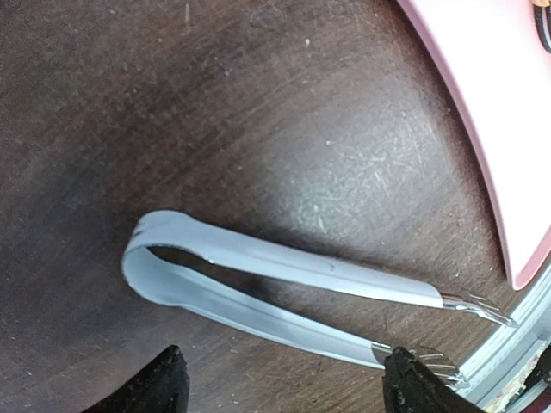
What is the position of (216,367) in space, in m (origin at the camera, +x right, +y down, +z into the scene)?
(-0.032, 0.074, 0.125)

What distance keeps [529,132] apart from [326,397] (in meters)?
0.221

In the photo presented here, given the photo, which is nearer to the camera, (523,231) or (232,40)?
(232,40)

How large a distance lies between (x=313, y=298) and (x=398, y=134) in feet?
0.260

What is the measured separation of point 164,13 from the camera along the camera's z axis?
67 millimetres

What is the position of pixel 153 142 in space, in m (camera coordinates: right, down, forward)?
(-0.040, -0.022, 0.081)

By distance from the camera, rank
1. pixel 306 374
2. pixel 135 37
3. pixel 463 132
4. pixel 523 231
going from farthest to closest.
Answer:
pixel 523 231
pixel 306 374
pixel 463 132
pixel 135 37

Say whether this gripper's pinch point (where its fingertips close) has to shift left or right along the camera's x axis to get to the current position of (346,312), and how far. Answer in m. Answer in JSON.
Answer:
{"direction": "right", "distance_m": 0.031}

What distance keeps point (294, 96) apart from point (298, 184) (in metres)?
0.031

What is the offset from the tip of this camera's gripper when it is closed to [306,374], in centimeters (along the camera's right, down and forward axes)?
(1.3, 3.8, 5.5)

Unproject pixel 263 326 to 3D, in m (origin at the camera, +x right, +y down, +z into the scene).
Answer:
(-0.008, 0.045, 0.111)

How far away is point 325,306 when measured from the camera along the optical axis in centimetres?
13.0

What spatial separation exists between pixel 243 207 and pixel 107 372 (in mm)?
105

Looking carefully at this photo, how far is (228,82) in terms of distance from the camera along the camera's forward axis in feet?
0.268

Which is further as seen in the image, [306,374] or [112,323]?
[306,374]

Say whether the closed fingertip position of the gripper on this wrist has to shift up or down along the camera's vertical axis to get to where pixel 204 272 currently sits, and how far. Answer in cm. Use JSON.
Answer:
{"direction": "up", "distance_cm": 3.2}

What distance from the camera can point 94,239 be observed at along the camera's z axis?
85 mm

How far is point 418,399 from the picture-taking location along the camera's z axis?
2.53 inches

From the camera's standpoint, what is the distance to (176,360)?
0.279 ft

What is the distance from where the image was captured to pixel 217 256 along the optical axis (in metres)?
0.081

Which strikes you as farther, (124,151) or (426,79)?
(426,79)

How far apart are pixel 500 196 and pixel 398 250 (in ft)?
0.280

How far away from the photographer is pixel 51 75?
6.2 cm

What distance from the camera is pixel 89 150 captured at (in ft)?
0.246

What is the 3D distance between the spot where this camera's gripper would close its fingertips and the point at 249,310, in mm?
27

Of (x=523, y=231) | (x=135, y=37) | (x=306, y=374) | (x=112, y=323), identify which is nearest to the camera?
(x=135, y=37)

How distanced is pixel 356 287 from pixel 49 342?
0.134 metres
